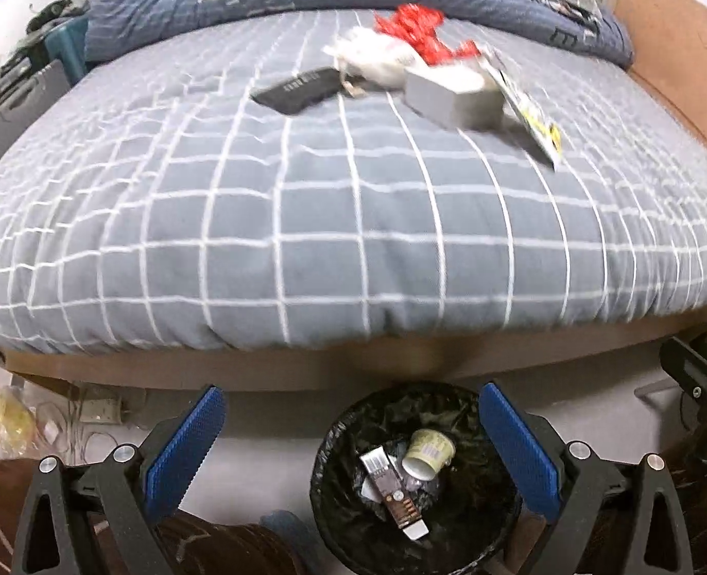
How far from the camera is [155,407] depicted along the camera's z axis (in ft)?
1.965

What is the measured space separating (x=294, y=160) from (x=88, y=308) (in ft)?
0.635

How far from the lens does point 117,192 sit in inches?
8.01

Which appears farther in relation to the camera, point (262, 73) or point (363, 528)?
point (363, 528)

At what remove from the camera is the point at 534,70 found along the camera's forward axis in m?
0.414

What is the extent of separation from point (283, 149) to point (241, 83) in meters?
0.184

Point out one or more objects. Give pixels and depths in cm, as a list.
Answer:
- yellow packet (534, 113): 23.3 cm
- black remote (297, 88): 28.2 cm
- red wrapper (417, 33): 29.9 cm
- pale cup (428, 452): 46.8 cm
- brown tube (394, 493): 45.2 cm
- black-lined trash bin (333, 520): 32.6 cm

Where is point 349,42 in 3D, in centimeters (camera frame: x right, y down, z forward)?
(-0.3, -27.2, 27.4)

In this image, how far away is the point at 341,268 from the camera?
181mm

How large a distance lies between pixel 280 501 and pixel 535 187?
0.652 meters

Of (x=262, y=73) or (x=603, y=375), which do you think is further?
(x=603, y=375)

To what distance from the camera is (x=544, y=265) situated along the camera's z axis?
18.7 centimetres

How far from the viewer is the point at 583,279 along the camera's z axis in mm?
191

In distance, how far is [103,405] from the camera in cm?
56.5

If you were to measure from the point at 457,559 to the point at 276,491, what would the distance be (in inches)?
15.06

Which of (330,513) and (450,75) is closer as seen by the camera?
(450,75)

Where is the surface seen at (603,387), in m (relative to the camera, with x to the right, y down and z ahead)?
(0.667, 0.255, 0.617)

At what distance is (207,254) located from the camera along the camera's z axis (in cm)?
17.9
